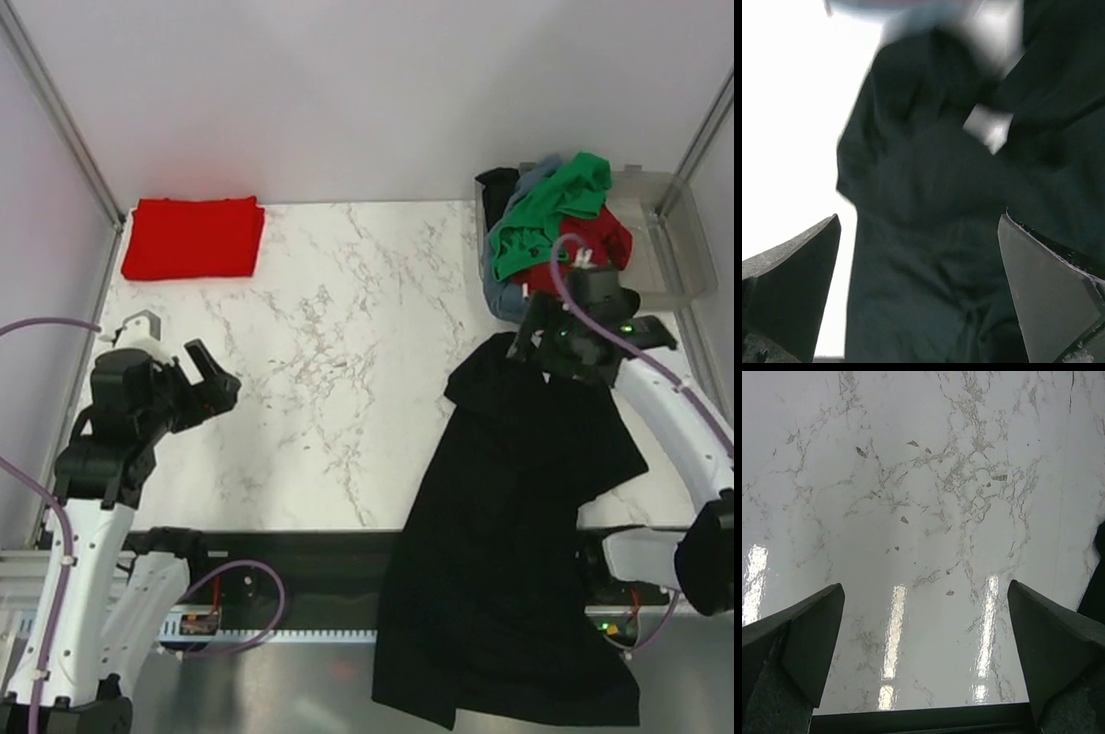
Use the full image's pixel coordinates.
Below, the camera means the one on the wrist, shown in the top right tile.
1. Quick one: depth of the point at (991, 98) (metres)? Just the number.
0.247
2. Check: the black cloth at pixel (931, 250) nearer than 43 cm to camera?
yes
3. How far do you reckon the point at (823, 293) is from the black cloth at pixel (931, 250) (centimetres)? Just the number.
19.2
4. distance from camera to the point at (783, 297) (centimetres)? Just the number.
8.9
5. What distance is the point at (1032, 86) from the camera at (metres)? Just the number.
0.221
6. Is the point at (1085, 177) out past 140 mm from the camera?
yes
